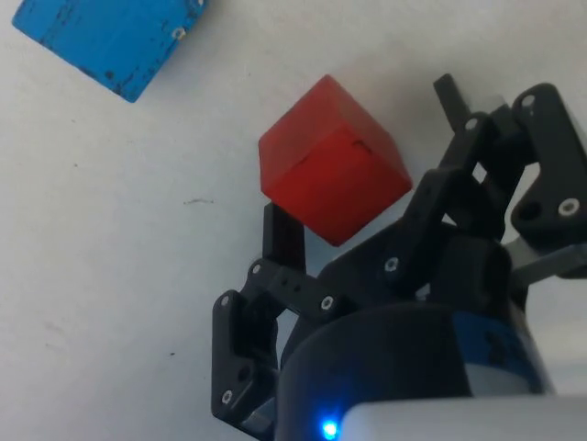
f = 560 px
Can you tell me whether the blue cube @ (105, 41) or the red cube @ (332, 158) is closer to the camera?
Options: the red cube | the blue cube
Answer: the blue cube
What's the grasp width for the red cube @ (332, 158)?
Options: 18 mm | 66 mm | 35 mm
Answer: 66 mm
